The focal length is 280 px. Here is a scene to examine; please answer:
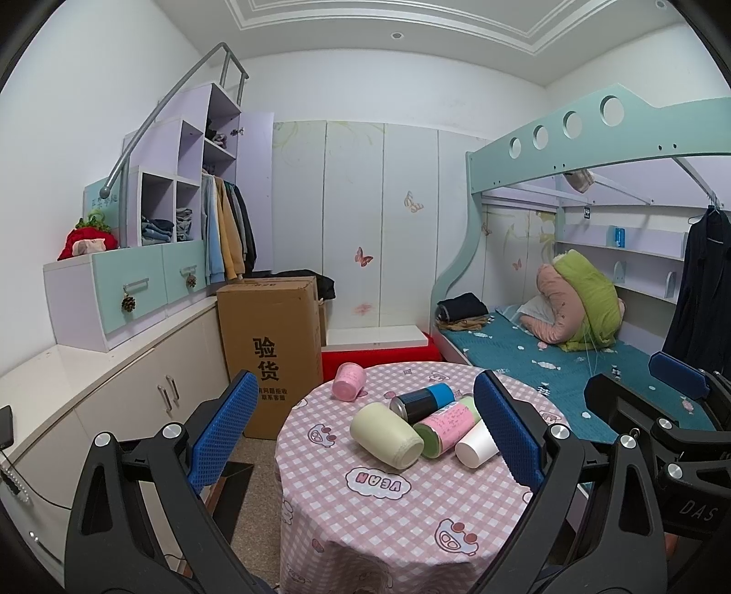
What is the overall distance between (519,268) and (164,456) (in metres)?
2.327

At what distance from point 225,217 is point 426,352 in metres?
1.382

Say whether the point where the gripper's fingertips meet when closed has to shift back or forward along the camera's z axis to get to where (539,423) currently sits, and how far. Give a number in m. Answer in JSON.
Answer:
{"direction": "back", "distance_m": 0.059}

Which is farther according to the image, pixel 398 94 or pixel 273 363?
pixel 398 94

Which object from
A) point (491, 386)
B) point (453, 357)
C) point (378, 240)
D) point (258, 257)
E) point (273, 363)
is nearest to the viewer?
point (491, 386)

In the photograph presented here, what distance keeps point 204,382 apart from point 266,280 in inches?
24.34

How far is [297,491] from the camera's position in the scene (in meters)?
0.319

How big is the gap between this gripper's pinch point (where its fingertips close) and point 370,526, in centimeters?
29.2

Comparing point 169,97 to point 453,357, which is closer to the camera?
point 169,97

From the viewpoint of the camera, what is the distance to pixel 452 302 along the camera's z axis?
1.813 meters

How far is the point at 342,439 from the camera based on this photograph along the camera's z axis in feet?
1.462

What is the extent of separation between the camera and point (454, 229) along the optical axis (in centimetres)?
189.8

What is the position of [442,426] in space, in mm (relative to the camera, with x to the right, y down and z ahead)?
(117, 204, 385)

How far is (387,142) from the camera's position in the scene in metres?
1.734

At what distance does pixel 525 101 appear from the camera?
68.67 inches

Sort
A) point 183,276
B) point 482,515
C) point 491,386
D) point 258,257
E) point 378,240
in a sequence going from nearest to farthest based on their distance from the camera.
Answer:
point 491,386 < point 482,515 < point 183,276 < point 258,257 < point 378,240

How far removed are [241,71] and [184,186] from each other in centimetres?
110.8

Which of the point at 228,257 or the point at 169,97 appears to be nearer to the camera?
the point at 169,97

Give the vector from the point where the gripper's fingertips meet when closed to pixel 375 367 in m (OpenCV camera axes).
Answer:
(0.024, 0.159, 0.592)

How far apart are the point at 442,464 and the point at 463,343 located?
1233 mm

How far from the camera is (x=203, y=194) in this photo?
1182 millimetres

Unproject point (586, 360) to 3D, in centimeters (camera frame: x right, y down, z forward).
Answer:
(120.8, 36.5, 116.0)

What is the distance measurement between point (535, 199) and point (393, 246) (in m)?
1.235

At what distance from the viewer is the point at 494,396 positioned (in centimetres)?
9.1

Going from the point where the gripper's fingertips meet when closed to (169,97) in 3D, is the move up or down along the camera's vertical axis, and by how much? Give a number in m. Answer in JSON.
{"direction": "up", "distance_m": 0.869}

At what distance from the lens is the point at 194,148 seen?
3.583 feet

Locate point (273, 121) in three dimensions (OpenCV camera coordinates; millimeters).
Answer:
(-648, -1204, 1624)
